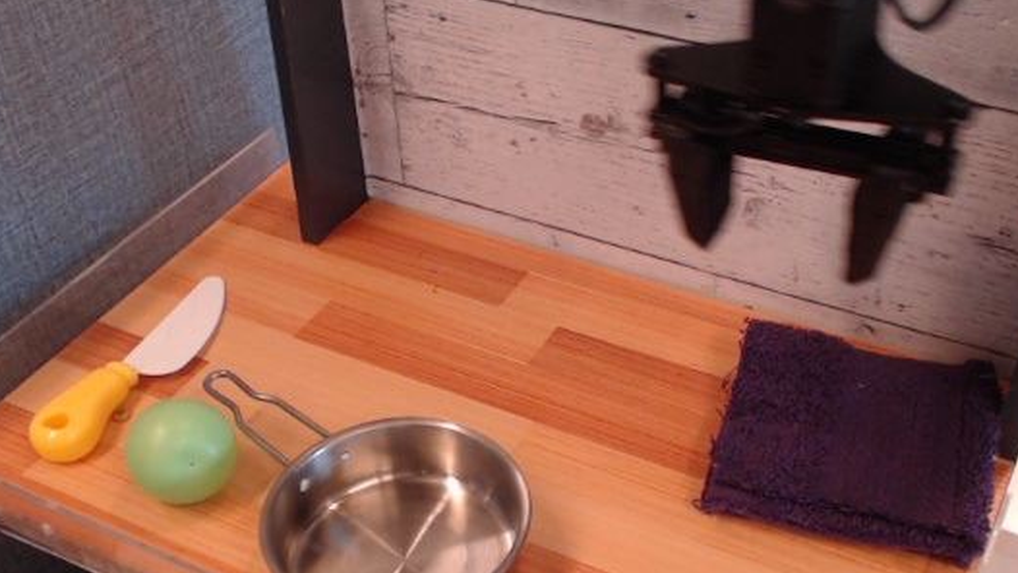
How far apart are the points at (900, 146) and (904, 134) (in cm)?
0.4
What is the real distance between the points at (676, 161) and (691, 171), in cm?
0.6
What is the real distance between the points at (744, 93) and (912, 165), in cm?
5.6
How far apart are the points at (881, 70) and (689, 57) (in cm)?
6.0
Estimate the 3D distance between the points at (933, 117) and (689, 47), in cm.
8.3
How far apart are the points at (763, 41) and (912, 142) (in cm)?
5.6
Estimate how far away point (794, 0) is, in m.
0.34
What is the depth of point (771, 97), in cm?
36.3
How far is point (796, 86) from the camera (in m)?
0.36
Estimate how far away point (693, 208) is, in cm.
40.9
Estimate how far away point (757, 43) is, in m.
0.35
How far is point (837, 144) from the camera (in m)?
0.38
